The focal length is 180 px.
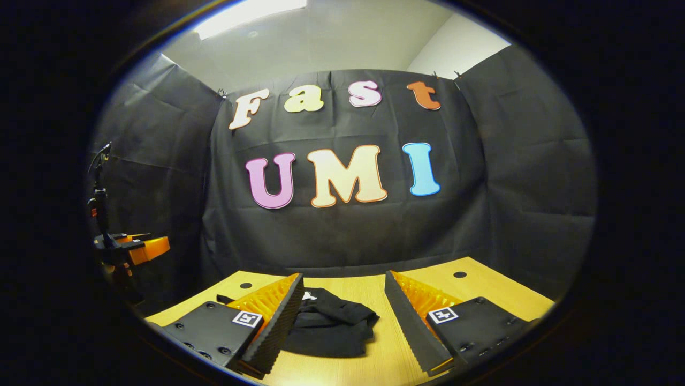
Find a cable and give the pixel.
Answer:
[91,164]

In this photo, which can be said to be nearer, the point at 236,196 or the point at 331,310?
the point at 331,310

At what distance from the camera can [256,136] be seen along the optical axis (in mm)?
856

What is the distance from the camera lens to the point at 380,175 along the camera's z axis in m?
0.81

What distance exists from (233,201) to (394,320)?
3.197ft

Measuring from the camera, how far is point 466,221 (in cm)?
77.2

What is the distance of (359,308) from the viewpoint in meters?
0.41

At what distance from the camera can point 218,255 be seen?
87.4cm

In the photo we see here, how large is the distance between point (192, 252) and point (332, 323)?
2.914 ft

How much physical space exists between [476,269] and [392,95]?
1092 millimetres

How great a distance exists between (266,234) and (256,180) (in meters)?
0.33

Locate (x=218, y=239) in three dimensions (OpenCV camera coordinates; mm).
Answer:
(-734, 209, 874)

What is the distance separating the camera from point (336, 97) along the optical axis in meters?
0.82

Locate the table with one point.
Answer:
(481,287)

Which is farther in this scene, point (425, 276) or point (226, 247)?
point (226, 247)

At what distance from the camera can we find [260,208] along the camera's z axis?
85.8 centimetres

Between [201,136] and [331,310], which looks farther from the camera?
[201,136]

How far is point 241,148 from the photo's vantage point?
2.823 feet

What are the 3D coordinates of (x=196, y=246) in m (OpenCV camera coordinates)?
(-0.835, 0.244, 0.753)
